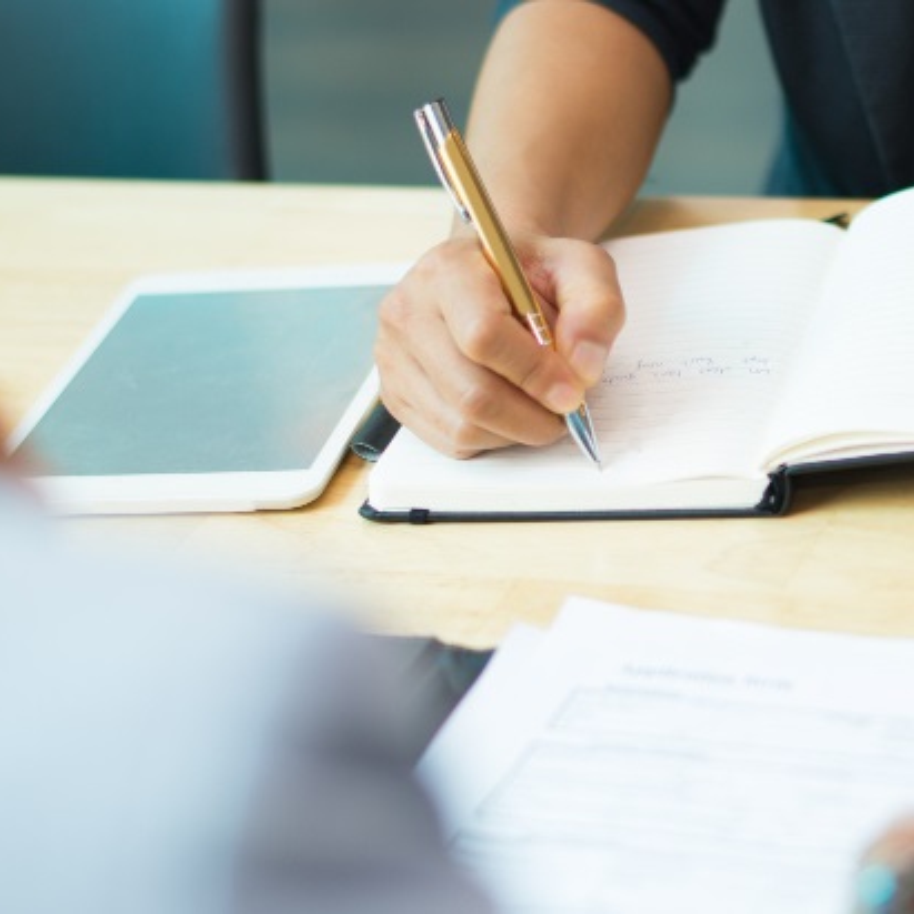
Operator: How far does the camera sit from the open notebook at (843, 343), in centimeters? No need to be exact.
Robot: 106
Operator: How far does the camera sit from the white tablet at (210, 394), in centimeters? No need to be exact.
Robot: 114
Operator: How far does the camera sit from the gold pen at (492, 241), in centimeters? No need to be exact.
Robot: 104
